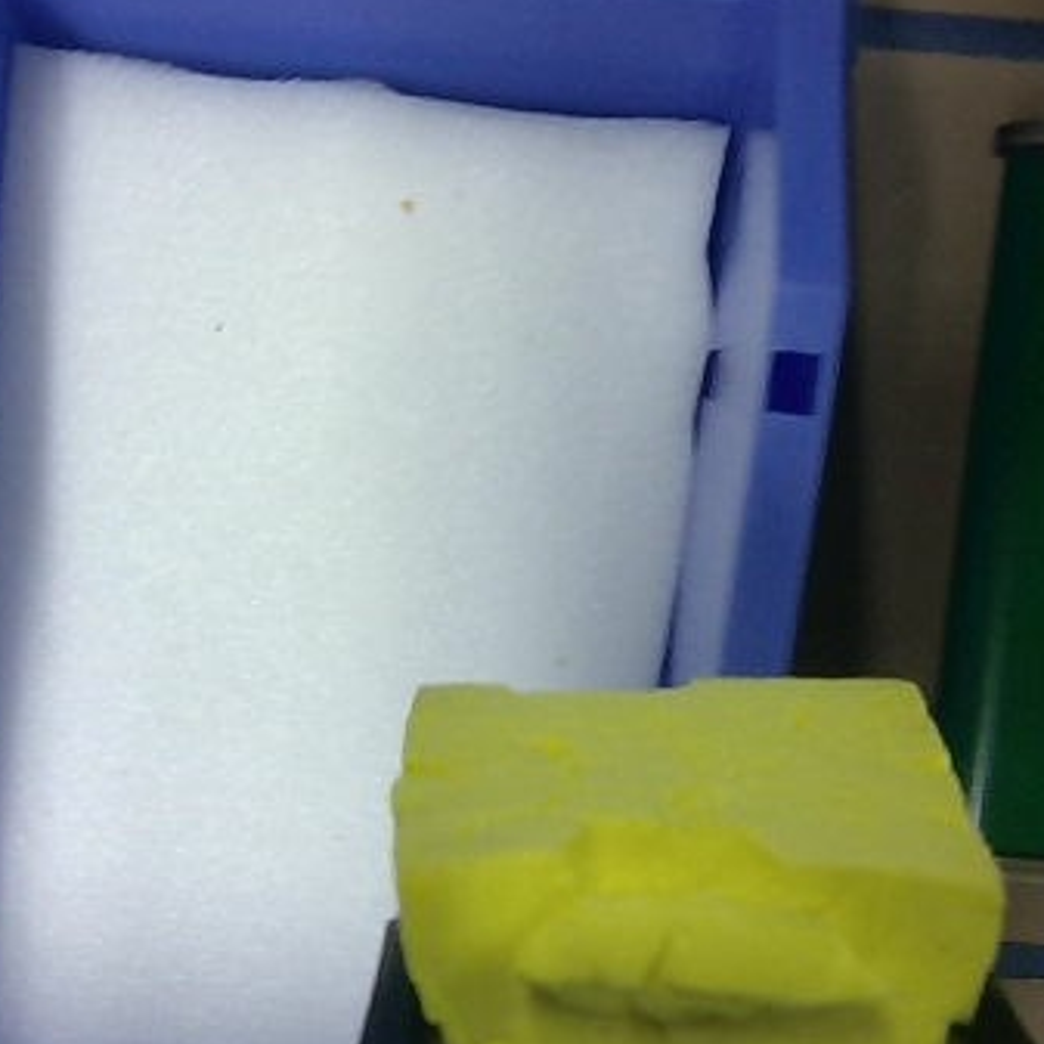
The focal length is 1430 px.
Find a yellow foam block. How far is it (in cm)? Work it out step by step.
Pixel: (704, 912)
Edge pixels: (407, 952), (992, 952)
Size in the image = 992 − 407 = 585 px
Actual size ≈ 5.2 cm
Distance = focal length × actual size ÷ size in the image = 1430 × 5.2 ÷ 585 = 12.7 cm
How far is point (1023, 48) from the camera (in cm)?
35.2
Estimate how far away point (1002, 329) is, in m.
0.310
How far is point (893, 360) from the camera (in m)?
0.365
